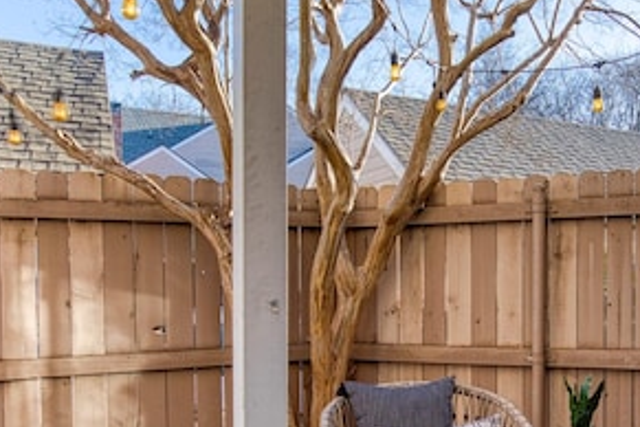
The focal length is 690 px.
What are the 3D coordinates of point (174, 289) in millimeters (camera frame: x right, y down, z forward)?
(-727, 411, 3821)

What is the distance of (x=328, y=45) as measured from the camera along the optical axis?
3783mm

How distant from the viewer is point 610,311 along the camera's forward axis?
3.33 meters

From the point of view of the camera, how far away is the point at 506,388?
3.56m

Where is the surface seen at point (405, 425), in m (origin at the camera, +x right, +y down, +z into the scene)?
(0.36, 0.88, 2.77)

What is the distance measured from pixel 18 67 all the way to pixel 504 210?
6015 millimetres

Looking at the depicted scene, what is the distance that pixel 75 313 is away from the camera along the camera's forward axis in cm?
364

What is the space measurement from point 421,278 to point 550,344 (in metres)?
0.83

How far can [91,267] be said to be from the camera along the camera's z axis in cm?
369

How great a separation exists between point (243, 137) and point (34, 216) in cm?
243

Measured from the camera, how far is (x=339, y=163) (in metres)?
3.61

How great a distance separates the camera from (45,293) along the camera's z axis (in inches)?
142

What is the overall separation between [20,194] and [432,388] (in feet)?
6.98

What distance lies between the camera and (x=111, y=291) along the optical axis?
3.71 meters

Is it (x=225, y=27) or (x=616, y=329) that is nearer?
(x=616, y=329)

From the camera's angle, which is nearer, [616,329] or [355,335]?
[616,329]

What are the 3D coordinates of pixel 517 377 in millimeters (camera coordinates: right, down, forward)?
(1065, 883, 3536)

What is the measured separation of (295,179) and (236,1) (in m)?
8.41

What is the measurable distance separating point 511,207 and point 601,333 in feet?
2.69

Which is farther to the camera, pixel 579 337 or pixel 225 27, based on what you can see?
pixel 225 27

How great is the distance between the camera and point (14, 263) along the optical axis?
141 inches
